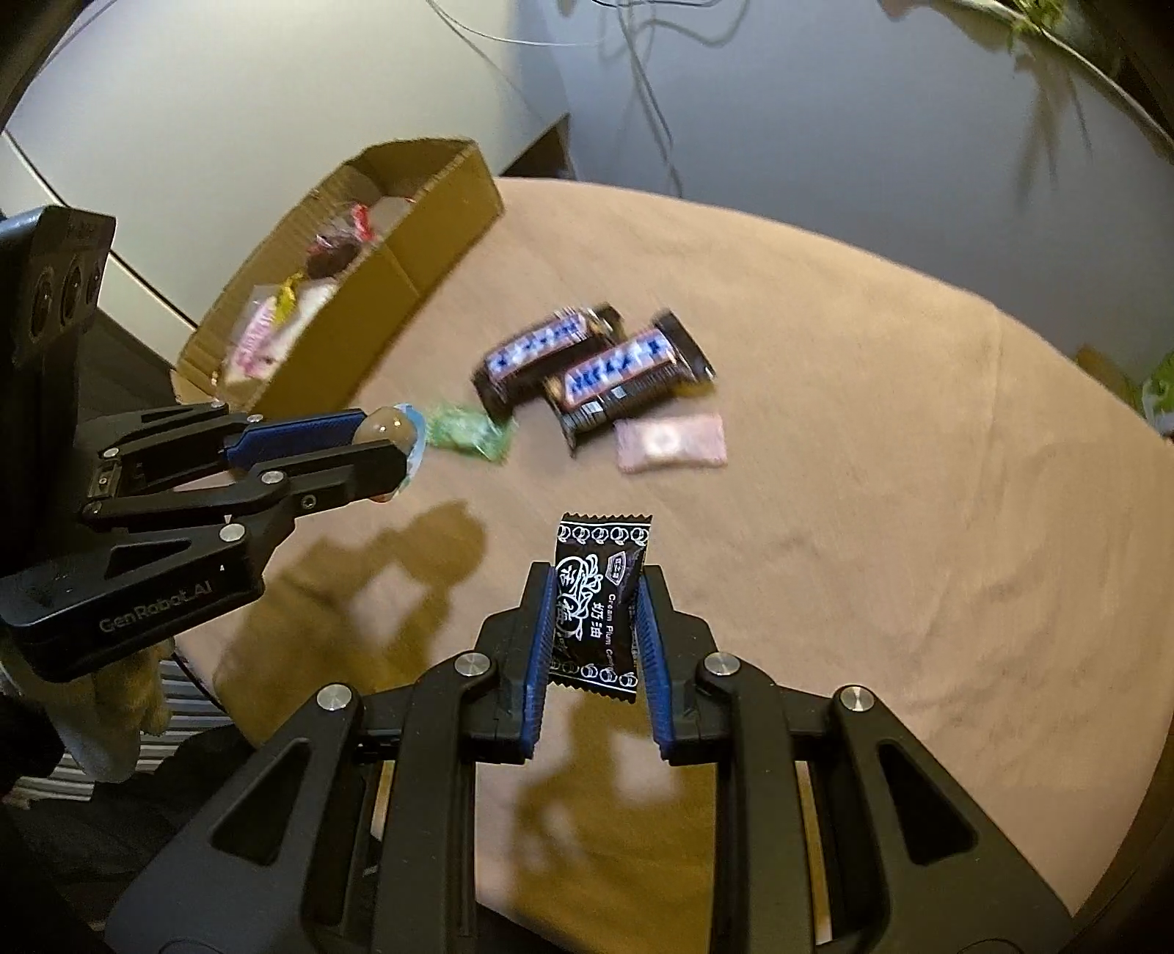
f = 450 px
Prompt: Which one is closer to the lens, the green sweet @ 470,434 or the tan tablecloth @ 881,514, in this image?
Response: tan tablecloth

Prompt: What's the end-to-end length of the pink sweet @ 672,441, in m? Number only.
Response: 0.048

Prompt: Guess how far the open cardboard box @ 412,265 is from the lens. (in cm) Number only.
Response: 24.3

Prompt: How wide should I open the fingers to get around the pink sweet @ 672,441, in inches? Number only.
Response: 0.9

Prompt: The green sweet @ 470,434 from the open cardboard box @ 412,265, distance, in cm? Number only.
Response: 12.0

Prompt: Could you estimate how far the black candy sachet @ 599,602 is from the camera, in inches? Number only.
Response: 4.4

